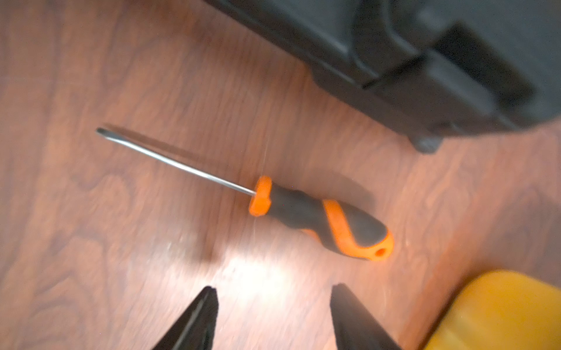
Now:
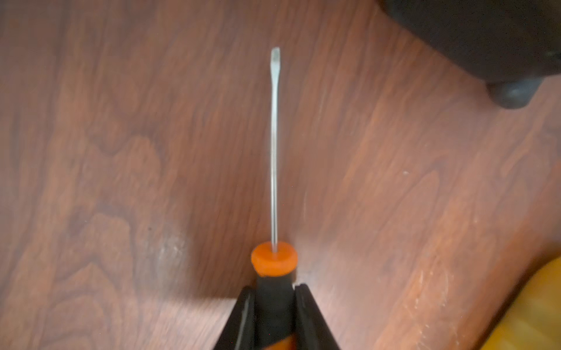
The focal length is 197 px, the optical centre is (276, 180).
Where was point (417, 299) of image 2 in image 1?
hidden
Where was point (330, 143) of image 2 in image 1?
[274, 180]
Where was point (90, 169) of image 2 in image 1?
[70, 201]
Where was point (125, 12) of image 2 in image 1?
[102, 81]
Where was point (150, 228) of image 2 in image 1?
[119, 249]
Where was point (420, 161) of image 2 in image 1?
[354, 194]
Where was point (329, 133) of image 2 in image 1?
[273, 172]
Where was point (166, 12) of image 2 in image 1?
[136, 81]
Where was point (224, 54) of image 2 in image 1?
[183, 111]
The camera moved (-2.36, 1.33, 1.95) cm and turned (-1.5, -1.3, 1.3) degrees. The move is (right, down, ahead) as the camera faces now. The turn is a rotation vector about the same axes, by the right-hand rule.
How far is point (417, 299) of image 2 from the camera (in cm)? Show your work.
Same point in image 1: hidden, so can't triangulate
Estimated depth: about 12.4 cm
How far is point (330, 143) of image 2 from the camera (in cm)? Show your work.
Same point in image 1: (274, 180)
Lens distortion: small
With the camera's turn undone = (274, 180) rotated by (1.5, 1.3, -1.3) degrees = (278, 175)
Parallax in x = 278 - 330 = -52 px
Pixels from centre = 278 - 276 = 2 px
Depth = (focal length * move right - pixels from centre * move ahead) / parallax = (197 * (-2.36) - 2 * 1.95) / (-52) = (-464.92 - 3.9) / (-52) = -468.82 / (-52) = 9.0 cm
